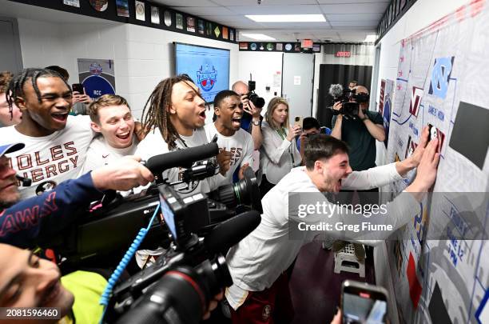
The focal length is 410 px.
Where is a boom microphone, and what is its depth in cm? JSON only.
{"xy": [181, 158], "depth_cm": 118.4}
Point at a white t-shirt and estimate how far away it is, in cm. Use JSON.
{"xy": [277, 230], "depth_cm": 168.2}
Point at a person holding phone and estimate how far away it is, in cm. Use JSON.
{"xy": [277, 145], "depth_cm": 291.4}
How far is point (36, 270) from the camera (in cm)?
91.7
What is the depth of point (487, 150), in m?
0.986
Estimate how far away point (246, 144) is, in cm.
244.6
